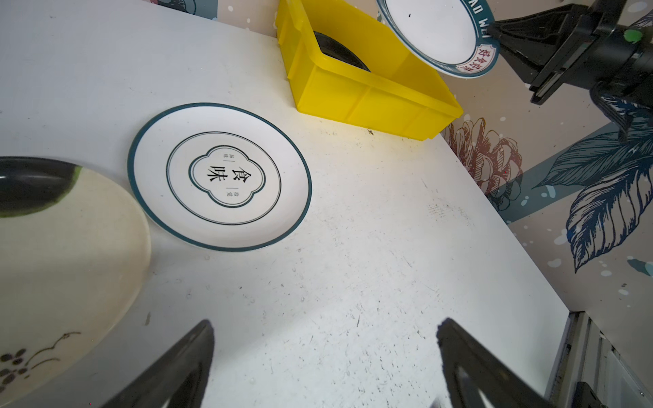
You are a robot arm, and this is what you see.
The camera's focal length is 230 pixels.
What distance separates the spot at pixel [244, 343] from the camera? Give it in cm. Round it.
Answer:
19 centimeters
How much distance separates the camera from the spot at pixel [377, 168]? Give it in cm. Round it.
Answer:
41 centimeters
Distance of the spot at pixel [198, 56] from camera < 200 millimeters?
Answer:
No
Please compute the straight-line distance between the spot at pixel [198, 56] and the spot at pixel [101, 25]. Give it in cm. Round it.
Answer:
10 centimeters
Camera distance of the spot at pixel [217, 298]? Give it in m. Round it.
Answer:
0.20 meters
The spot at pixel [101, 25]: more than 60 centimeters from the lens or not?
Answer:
No
